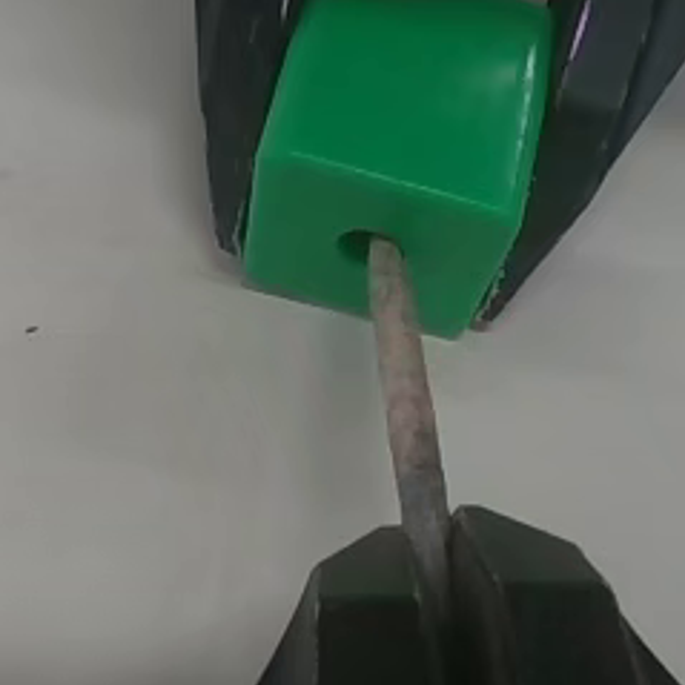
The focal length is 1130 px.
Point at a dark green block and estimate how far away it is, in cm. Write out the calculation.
Position in the image: (391, 139)
Endpoints: (270, 111), (530, 179)
Size in the image = √((530 - 270)² + (179 - 111)²) = 269 px
Physical size ≈ 2.8 cm
Depth = focal length · physical size / size in the image = 1130 · 2.8 / 269 = 11.8 cm
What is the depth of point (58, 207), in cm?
14.0
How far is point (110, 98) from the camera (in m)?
0.15
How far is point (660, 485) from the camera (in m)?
0.14
